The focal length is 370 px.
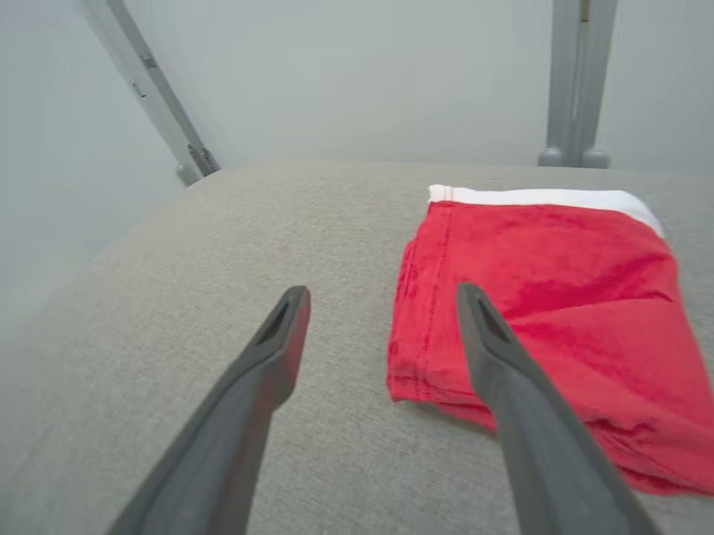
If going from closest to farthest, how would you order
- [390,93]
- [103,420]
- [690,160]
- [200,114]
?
[103,420] < [690,160] < [390,93] < [200,114]

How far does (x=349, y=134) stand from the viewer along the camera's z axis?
820mm

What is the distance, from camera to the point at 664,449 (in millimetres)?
137

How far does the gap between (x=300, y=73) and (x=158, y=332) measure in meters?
0.651

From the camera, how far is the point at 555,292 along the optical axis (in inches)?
7.96

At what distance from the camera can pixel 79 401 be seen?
0.307 meters

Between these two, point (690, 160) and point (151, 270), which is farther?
point (690, 160)

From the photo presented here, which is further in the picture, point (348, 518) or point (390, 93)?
point (390, 93)

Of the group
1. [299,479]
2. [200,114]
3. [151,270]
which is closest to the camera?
[299,479]

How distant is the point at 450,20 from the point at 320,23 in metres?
0.251

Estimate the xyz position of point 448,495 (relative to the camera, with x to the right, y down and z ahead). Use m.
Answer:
(0.045, 0.113, 0.178)

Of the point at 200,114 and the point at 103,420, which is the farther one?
the point at 200,114

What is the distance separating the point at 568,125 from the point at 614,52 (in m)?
0.120

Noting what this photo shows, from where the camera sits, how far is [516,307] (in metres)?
0.201

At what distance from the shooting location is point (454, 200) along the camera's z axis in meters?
0.250

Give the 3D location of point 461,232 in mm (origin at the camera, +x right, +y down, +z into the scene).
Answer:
(68, -23, 237)

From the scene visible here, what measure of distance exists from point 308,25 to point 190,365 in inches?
26.45

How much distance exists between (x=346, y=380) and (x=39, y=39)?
990 mm

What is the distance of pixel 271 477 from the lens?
0.697 ft

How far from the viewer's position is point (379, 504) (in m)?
0.185

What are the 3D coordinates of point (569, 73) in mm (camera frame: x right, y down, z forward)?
(318, -291, 529)

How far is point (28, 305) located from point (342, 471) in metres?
0.928

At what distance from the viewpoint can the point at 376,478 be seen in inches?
7.62
